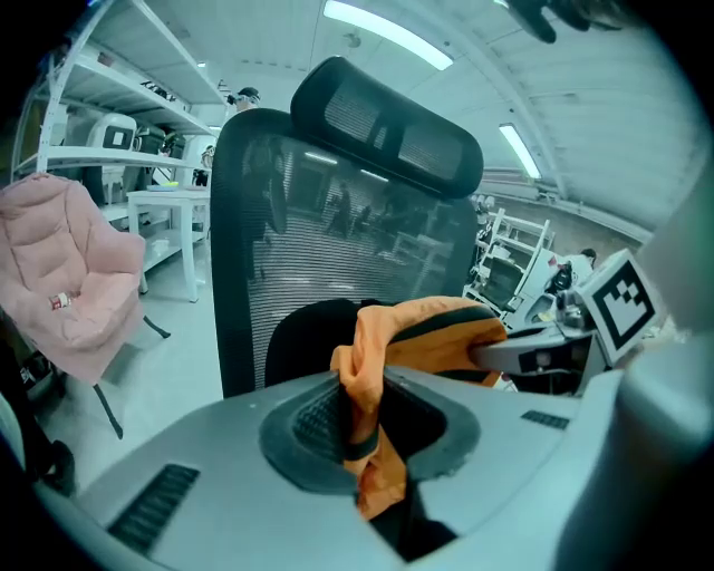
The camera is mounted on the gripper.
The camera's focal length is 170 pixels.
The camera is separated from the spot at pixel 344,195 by 0.249 m.
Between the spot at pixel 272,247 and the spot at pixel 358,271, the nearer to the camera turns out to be the spot at pixel 272,247.
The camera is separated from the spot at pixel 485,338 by 0.158 m.
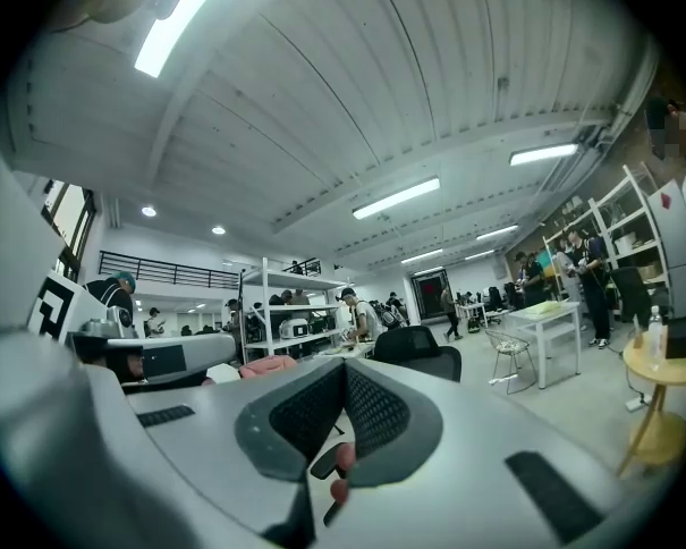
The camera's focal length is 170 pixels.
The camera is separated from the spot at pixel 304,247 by 3.718 m.
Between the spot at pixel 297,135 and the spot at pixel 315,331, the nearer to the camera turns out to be the spot at pixel 297,135.
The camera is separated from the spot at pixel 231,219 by 2.392 m.
